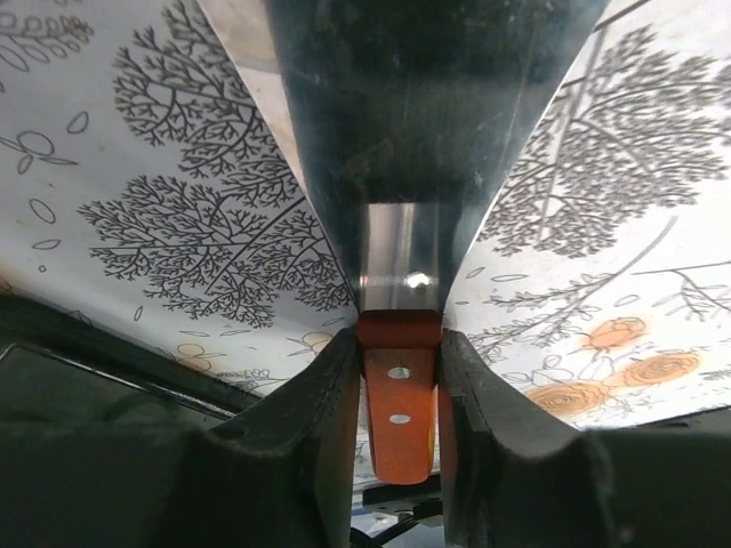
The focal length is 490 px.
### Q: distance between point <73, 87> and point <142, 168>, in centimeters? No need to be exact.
2 cm

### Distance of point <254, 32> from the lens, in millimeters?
74 mm

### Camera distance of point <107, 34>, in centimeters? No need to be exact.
8 cm

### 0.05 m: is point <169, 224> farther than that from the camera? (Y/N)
Y

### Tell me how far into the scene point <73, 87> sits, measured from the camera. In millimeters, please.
87 mm

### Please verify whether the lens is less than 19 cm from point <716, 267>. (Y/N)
Y

